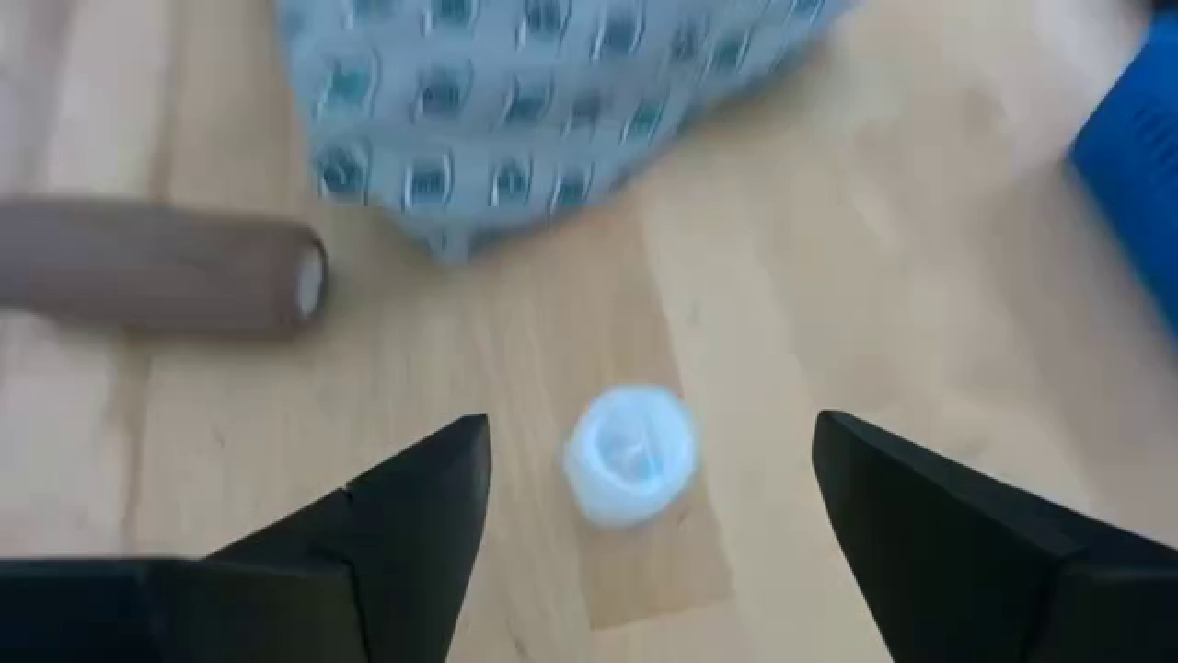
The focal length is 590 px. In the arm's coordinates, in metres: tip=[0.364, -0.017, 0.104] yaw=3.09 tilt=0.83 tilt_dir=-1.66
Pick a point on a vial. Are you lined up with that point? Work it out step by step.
Vial: pixel (630, 453)
Spot straight below the gripper: (610, 526)
Error right in the picture ≈ 0.006 m
Error up in the picture ≈ 0.023 m
Picture right, in the arm's axes = (cos(yaw), sin(yaw)) = (cos(3.09), sin(3.09)) = (-0.999, 0.052)
Picture up, in the arm's axes = (-sin(yaw), cos(yaw)) = (-0.052, -0.999)
Move = error right * picture right + error up * picture up = 0.006 * (-0.999, 0.052) + 0.023 * (-0.052, -0.999) = (-0.007, -0.023) m
Target = tip + move = (0.364, -0.017) + (-0.007, -0.023) = (0.357, -0.040) m
Distance to move = sqrt((-0.007)^2 + (-0.023)^2) = 0.024 m
Lined up (within 0.02 m)? 0.024 >= 0.02, so no
